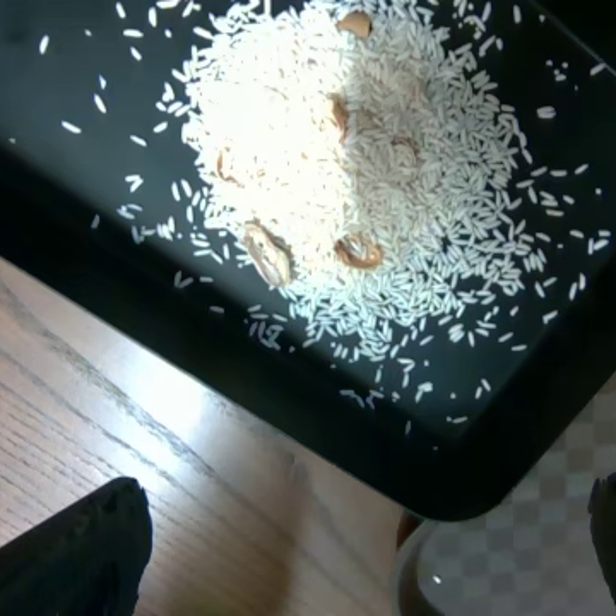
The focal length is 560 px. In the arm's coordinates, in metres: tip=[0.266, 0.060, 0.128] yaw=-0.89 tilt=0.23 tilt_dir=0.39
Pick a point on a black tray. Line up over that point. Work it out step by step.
Black tray: at (23, 202)
Going straight down, the gripper lands at: (343, 312)
Gap right in the image ~ -0.122 m
Gap up in the image ~ 0.043 m
Image right, in the arm's axes = (cos(yaw), sin(yaw)) = (cos(-0.89), sin(-0.89)) = (0.629, -0.777)
Image up, in the arm's axes = (-sin(yaw), cos(yaw)) = (0.777, 0.629)
Move = gap right * image right + gap up * image up = -0.122 * (0.629, -0.777) + 0.043 * (0.777, 0.629) = (-0.043, 0.122) m
Goal = tip + move = (0.266, 0.060) + (-0.043, 0.122) = (0.223, 0.182) m
Length of the move = sqrt((-0.043)**2 + 0.122**2) = 0.129 m
Lined up before moving (within 0.02 m)? 0.129 >= 0.02, so no
